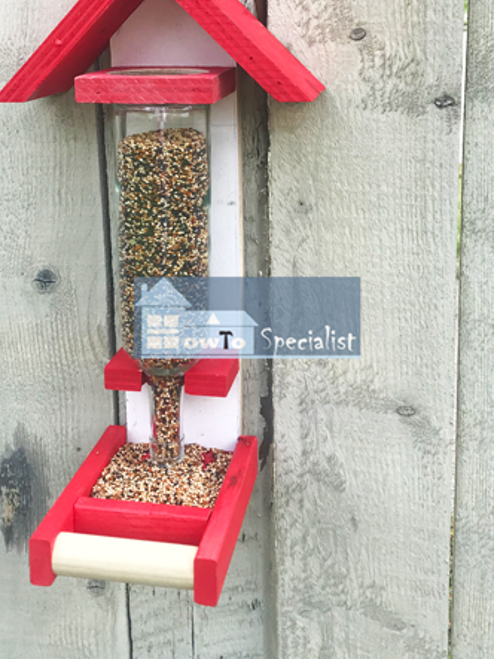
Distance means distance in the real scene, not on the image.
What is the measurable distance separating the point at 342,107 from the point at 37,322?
0.46 m

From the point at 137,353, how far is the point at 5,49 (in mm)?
392

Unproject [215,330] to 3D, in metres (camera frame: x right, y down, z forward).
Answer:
(-0.04, 0.00, 0.92)

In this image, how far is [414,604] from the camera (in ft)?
3.47

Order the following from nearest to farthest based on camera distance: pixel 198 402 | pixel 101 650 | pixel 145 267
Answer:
pixel 145 267 < pixel 198 402 < pixel 101 650

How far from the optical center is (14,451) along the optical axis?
1104 mm

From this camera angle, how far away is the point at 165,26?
0.86 metres

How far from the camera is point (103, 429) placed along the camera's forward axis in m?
1.07

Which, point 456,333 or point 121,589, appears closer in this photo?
point 456,333

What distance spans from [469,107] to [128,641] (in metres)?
0.81

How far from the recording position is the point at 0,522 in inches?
45.0

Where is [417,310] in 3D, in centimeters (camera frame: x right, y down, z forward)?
(19, -2, 94)

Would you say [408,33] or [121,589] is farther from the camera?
[121,589]

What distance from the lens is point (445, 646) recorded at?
3.50 feet

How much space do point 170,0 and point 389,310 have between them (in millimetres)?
415

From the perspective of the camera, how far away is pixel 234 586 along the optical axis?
110 cm

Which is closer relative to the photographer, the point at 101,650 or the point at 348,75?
the point at 348,75

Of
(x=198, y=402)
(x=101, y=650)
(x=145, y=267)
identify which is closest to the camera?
(x=145, y=267)

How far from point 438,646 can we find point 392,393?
327 millimetres

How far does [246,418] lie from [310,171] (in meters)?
0.31

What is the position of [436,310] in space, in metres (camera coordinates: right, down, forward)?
(0.21, -0.02, 0.94)

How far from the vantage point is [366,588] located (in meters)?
1.06

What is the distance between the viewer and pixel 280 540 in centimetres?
105
